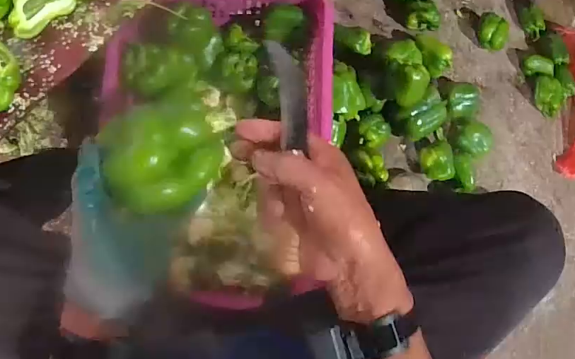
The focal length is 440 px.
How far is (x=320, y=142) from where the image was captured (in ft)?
1.268

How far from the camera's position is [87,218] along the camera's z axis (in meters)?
0.334

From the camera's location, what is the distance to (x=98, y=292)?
0.342 meters

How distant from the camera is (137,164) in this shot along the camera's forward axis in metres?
0.317

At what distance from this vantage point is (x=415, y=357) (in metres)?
0.351

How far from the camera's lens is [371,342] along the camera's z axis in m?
0.349

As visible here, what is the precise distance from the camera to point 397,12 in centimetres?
100.5

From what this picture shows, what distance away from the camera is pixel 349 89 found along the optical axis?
0.817m

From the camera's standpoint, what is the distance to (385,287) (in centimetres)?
34.7
